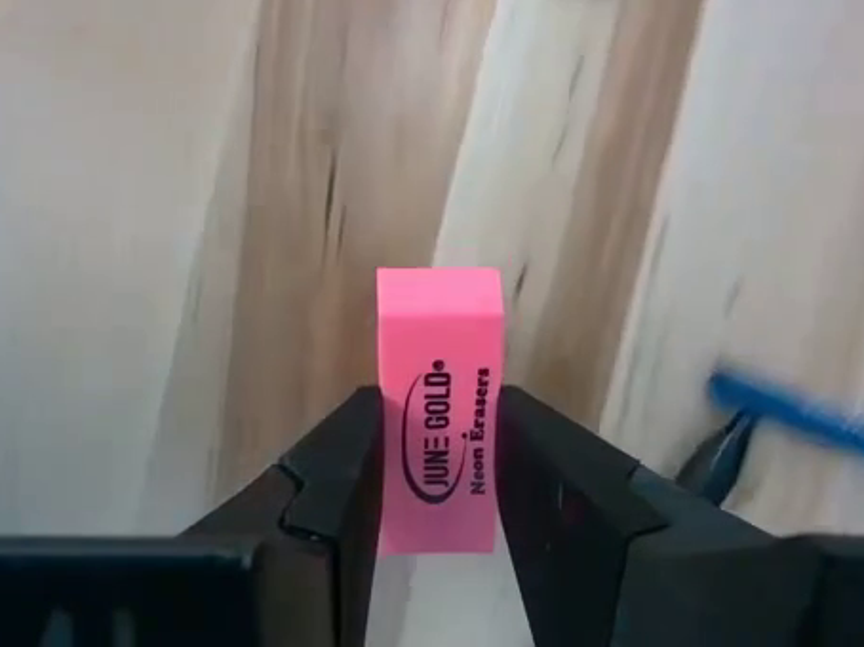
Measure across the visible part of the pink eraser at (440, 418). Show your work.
Physical size ~ 4.9 cm
Edge pixels: (440, 269), (440, 552)
Size in the image = 552 - 269 = 283 px
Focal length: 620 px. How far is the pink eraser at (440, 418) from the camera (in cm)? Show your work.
Distance from the camera = focal length * physical size / size in the image = 620 * 4.9 / 283 = 10.7 cm
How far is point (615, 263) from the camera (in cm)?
13.0
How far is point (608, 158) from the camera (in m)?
0.128
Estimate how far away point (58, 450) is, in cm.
11.4
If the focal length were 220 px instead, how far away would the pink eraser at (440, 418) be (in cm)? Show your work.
Distance from the camera = focal length * physical size / size in the image = 220 * 4.9 / 283 = 3.8 cm
